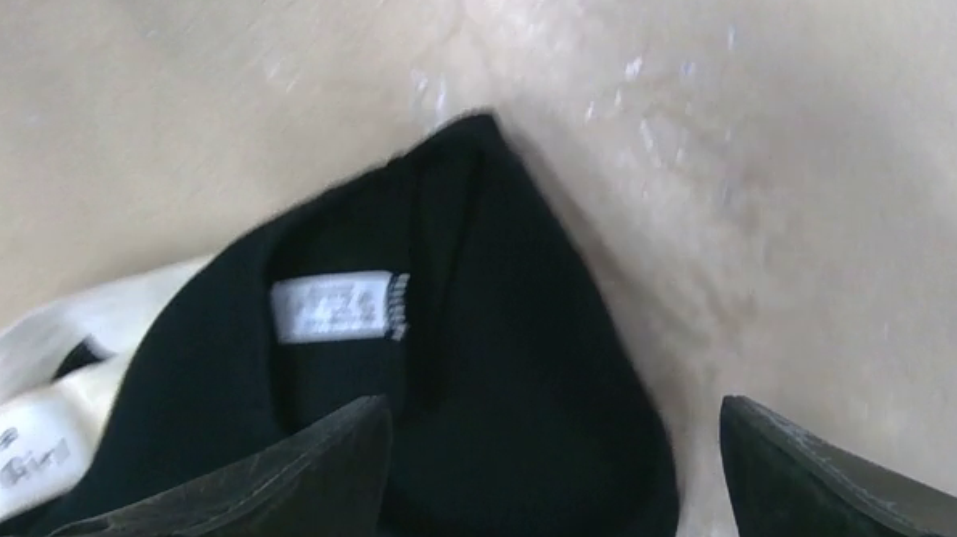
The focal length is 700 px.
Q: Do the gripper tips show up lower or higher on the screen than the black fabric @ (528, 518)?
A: Higher
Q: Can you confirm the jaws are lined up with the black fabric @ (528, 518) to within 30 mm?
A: No
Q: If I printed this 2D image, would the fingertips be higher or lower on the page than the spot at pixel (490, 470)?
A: Higher
